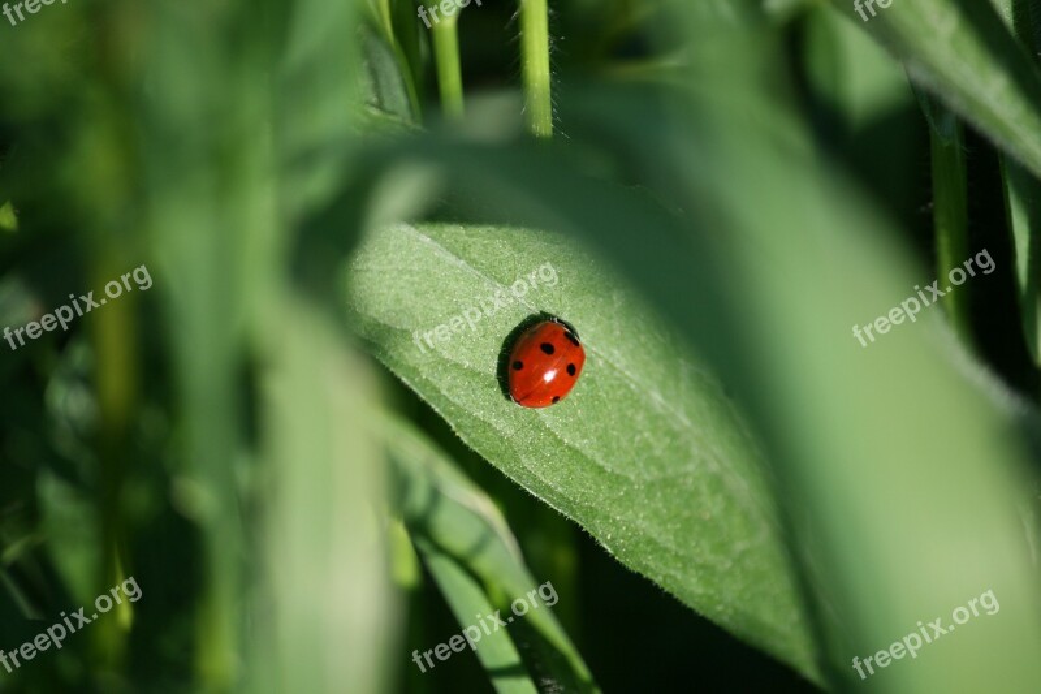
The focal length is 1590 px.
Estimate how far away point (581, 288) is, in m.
0.117
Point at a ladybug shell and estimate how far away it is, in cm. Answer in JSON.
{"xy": [545, 365], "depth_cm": 11.2}
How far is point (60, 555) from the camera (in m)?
0.145
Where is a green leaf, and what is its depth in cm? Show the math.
Location: (603, 431)
Opposite edges: (384, 228), (813, 666)
Span in pixels = √((813 - 384)² + (666 - 228)²) = 613 px
Actual span ≈ 4.4 cm
Depth = focal length × actual span / span in pixels = 1590 × 4.4 / 613 = 11.4 cm
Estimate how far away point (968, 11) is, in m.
0.101
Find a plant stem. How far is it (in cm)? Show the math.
Location: (950, 211)
Opposite edges: (942, 107), (966, 344)
Span in pixels = √((966 - 942)² + (344 - 107)²) = 238 px
Actual span ≈ 1.9 cm
Depth = focal length × actual span / span in pixels = 1590 × 1.9 / 238 = 12.7 cm
